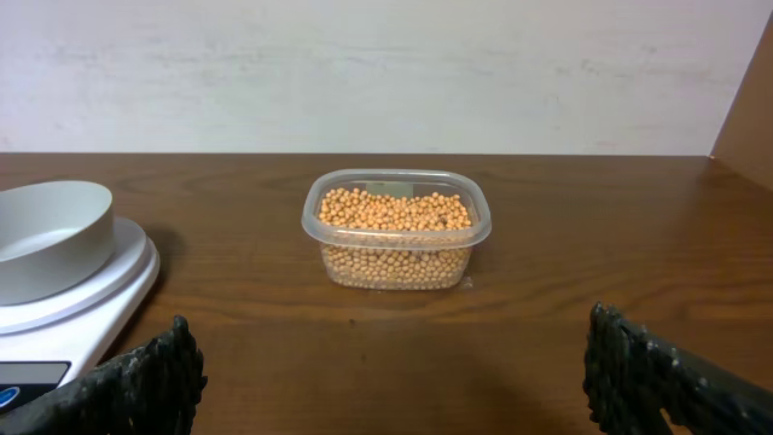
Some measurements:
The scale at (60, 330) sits twelve inches from the gripper's fingertips.
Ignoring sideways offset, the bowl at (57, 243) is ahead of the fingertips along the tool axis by six inches.
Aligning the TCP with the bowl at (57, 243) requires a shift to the left.
